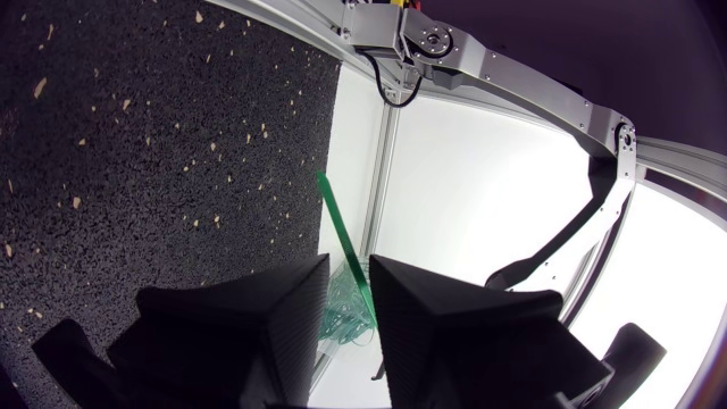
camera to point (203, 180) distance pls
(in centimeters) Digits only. 16.2
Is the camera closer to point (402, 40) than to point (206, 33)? no
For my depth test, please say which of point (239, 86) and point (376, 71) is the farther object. point (376, 71)
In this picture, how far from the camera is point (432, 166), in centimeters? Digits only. 69.4
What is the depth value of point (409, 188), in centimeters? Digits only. 73.0
